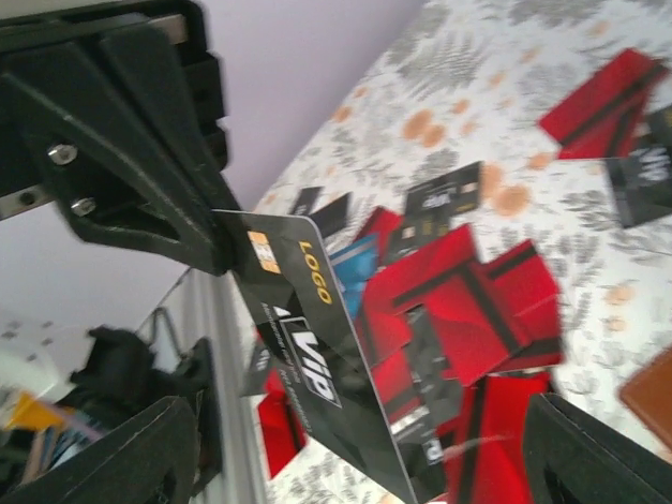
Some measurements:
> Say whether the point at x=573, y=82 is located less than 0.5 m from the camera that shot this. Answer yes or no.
Yes
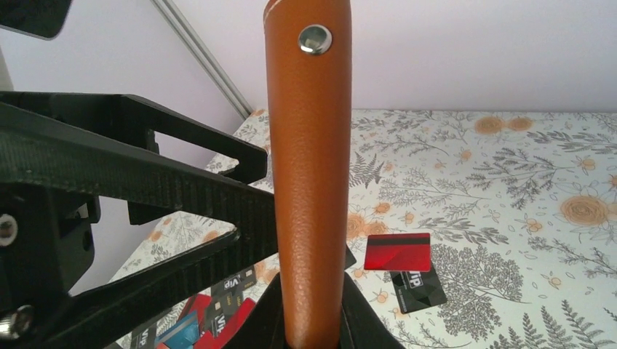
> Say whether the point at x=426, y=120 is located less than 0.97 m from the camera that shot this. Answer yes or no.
Yes
